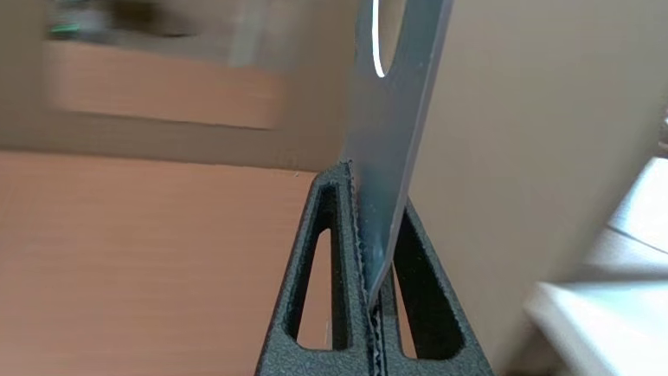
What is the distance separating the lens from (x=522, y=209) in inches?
24.47

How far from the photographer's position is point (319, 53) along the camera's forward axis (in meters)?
0.867

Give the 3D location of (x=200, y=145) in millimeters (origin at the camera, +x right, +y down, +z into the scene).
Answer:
(-217, -67, 895)

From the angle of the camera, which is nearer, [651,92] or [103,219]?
[651,92]

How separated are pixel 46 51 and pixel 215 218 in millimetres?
323

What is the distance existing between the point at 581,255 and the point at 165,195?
1.845 ft

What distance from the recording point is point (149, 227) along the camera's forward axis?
75.2 cm

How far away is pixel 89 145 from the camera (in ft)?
2.729

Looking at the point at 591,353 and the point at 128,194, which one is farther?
the point at 128,194

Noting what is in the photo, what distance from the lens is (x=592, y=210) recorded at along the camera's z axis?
21.12 inches

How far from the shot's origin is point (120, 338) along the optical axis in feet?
1.954

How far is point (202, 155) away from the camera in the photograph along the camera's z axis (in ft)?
2.964

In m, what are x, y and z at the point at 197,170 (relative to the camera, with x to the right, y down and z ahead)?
(-0.221, -0.028, 0.891)

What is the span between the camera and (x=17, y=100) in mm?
765

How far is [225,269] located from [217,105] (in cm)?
32.6

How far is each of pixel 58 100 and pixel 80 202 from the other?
15.6 centimetres

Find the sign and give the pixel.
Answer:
(407, 73)
